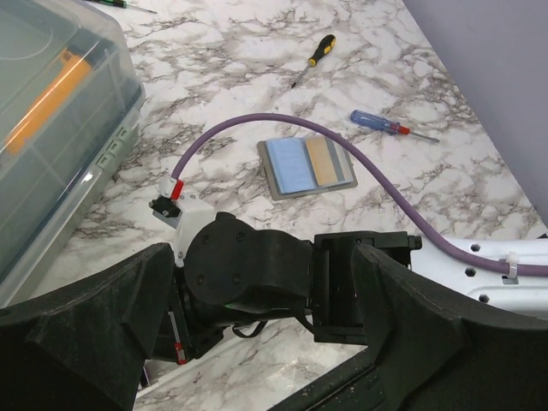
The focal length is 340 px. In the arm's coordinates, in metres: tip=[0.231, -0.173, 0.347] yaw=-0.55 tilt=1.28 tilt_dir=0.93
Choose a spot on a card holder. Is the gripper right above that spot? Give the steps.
Card holder: at (306, 167)
Spot straight below the gripper: (235, 278)
Gap right in the picture ~ 0.154 m
Gap up in the picture ~ 0.238 m
Picture right, in the arm's axes = (cos(yaw), sin(yaw)) = (cos(-0.55), sin(-0.55)) = (0.853, -0.523)
Picture up, in the arm's axes = (-sin(yaw), cos(yaw)) = (0.523, 0.853)
Move = gap right * picture right + gap up * picture up = 0.154 * (0.853, -0.523) + 0.238 * (0.523, 0.853) = (0.256, 0.122) m
Target = tip + move = (0.231, -0.173) + (0.256, 0.122) = (0.487, -0.051) m
Length of the move = sqrt(0.256**2 + 0.122**2) = 0.284 m
Lined up (within 0.02 m)? 0.284 >= 0.02, so no
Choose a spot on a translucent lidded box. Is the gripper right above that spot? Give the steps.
Translucent lidded box: at (51, 128)
Spot straight below the gripper: (235, 278)
Gap right in the picture ~ -0.154 m
Gap up in the picture ~ 0.138 m
Picture right, in the arm's axes = (cos(yaw), sin(yaw)) = (cos(-0.55), sin(-0.55)) = (0.853, -0.523)
Picture up, in the arm's axes = (-sin(yaw), cos(yaw)) = (0.523, 0.853)
Move = gap right * picture right + gap up * picture up = -0.154 * (0.853, -0.523) + 0.138 * (0.523, 0.853) = (-0.059, 0.198) m
Target = tip + move = (0.231, -0.173) + (-0.059, 0.198) = (0.172, 0.025) m
Length of the move = sqrt((-0.059)**2 + 0.198**2) = 0.207 m
Lined up (within 0.02 m)? 0.207 >= 0.02, so no
